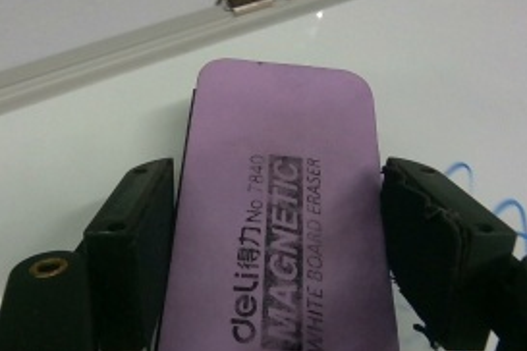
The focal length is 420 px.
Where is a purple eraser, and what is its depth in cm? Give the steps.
Position in the image: (280, 340)
Endpoints: (176, 234), (381, 234)
Span in the image = 381 - 176 = 205 px
True span ≈ 4.2 cm
Depth = focal length * true span / span in the image = 420 * 4.2 / 205 = 8.6 cm
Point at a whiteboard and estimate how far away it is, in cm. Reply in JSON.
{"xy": [497, 49], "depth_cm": 17.4}
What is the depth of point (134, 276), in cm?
6.8
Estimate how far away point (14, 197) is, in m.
0.130
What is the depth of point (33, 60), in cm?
16.2
